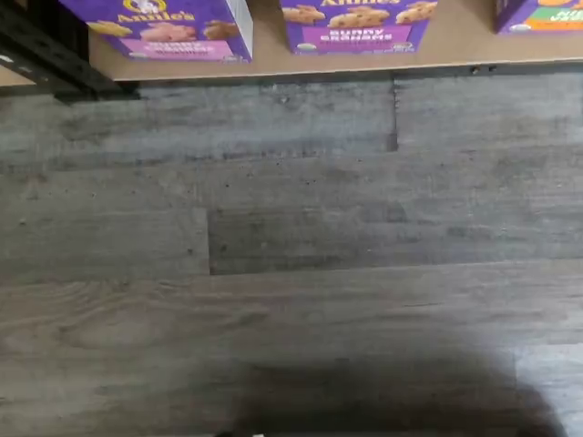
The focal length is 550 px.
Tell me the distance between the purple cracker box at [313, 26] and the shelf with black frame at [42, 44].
9.9 inches
